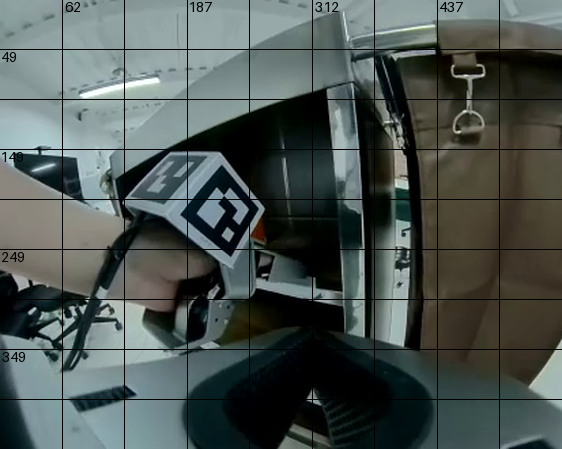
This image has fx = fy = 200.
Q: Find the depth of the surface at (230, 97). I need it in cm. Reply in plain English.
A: Its depth is about 22.6 centimeters.
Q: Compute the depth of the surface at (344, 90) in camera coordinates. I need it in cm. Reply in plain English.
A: Approximately 15.5 centimeters.
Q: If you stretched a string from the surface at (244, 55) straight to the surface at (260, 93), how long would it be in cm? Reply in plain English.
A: 5.8 centimeters
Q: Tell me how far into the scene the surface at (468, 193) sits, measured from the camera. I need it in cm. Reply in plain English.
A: 14.2 centimeters from the camera.
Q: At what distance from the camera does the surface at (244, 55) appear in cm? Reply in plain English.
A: The camera is 20.1 centimeters from the surface at (244, 55).
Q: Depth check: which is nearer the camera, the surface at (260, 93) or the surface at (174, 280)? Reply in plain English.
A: That's the surface at (174, 280).
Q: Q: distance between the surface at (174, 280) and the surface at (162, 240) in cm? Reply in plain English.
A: approx 3.5 centimeters
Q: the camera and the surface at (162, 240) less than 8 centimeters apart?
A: No
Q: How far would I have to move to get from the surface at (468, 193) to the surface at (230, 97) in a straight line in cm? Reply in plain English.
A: roughly 27.8 centimeters
